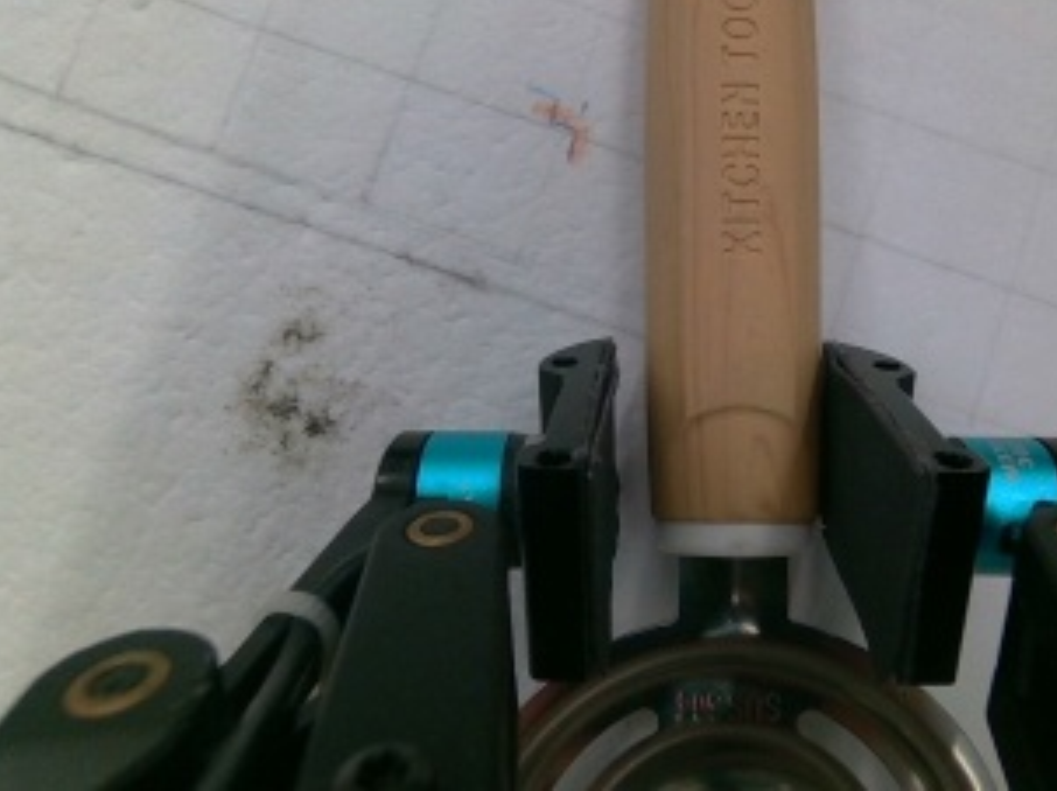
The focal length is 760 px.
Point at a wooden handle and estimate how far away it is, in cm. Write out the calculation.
Location: (733, 89)
Edges: (649, 238), (817, 238)
Apparent size = 817 − 649 = 168 px
Real size ≈ 2.0 cm
Depth = focal length × real size ÷ apparent size = 760 × 2.0 ÷ 168 = 9.0 cm
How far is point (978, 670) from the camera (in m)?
0.098
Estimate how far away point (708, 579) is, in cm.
8.6
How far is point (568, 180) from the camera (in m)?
0.113
